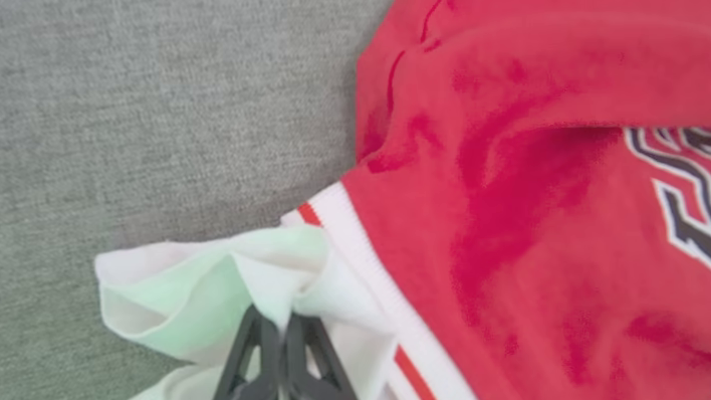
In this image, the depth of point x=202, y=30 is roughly 14 centimeters.
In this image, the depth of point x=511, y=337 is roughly 13 centimeters.
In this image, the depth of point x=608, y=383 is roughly 14 centimeters.
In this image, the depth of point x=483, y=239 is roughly 14 centimeters.
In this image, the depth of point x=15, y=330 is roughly 11 centimeters.
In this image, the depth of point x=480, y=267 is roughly 14 centimeters.
